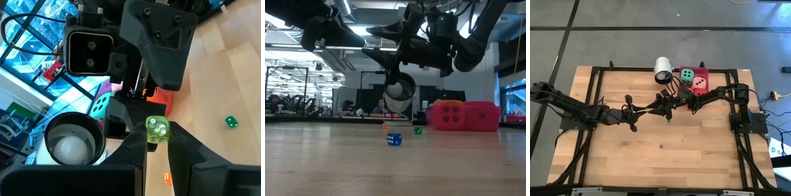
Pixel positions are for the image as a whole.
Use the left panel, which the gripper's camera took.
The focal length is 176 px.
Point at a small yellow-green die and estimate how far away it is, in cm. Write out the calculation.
Pixel: (157, 129)
Edge pixels: (157, 115), (157, 144)
Size in the image = 144 - 115 = 29 px
True size ≈ 1.6 cm
Depth = focal length · true size / size in the image = 176 · 1.6 / 29 = 9.7 cm
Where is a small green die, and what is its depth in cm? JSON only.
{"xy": [231, 122], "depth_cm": 29.1}
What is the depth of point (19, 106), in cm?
373.8
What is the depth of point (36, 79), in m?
3.718
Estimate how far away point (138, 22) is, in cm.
12.4
